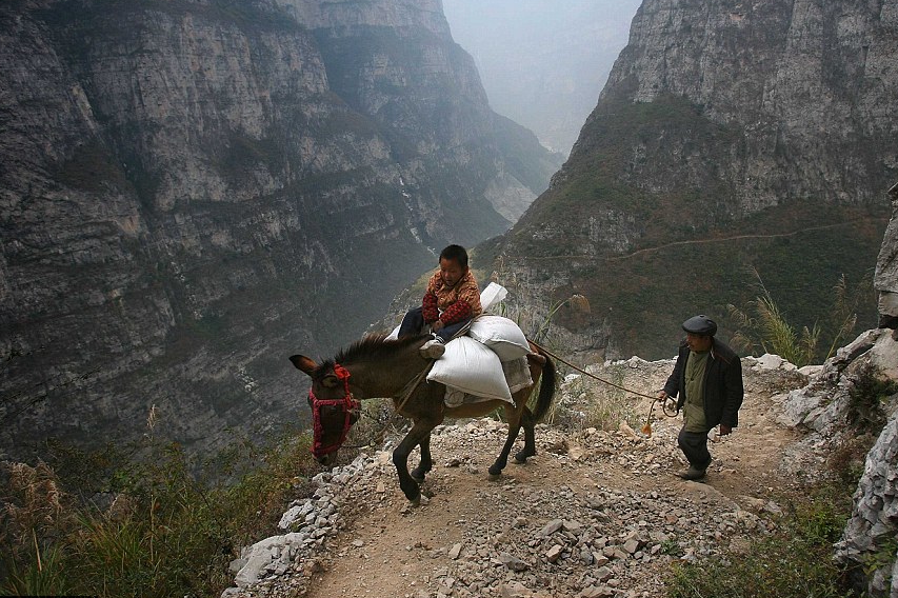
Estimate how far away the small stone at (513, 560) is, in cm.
413.7
